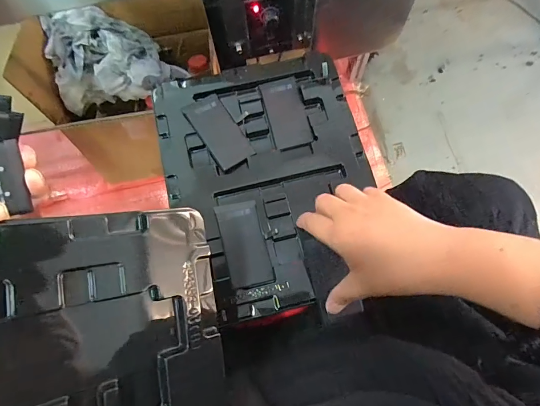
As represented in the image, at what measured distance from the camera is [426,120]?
110.6cm

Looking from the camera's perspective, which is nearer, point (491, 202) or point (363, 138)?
point (491, 202)

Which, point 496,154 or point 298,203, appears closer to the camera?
point 298,203

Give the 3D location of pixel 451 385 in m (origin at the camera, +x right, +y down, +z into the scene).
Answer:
(0.142, 0.142, 0.268)

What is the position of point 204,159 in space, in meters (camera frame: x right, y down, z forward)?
(-0.073, -0.048, 0.381)

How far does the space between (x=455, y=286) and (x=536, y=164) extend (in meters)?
1.172

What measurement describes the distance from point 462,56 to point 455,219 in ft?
3.314

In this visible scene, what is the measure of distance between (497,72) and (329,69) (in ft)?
3.615

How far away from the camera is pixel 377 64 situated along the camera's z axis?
46.75 inches

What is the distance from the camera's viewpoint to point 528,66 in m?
1.171

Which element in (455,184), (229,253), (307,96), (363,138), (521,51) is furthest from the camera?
(521,51)

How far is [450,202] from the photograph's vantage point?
461 millimetres

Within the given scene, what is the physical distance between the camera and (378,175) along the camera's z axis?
41.14 inches

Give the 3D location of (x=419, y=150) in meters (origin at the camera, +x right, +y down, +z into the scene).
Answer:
(0.471, -0.164, 1.073)

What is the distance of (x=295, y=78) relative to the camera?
412 mm

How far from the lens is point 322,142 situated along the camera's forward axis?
0.385 metres

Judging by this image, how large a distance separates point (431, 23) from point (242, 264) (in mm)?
1276

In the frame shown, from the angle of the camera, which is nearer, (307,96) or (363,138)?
(307,96)

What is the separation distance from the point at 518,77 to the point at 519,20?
187mm

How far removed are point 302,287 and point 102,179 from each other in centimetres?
88.7

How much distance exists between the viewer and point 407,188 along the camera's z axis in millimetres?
516

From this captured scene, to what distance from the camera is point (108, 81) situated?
0.784 metres

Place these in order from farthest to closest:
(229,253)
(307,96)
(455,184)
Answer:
(455,184), (307,96), (229,253)
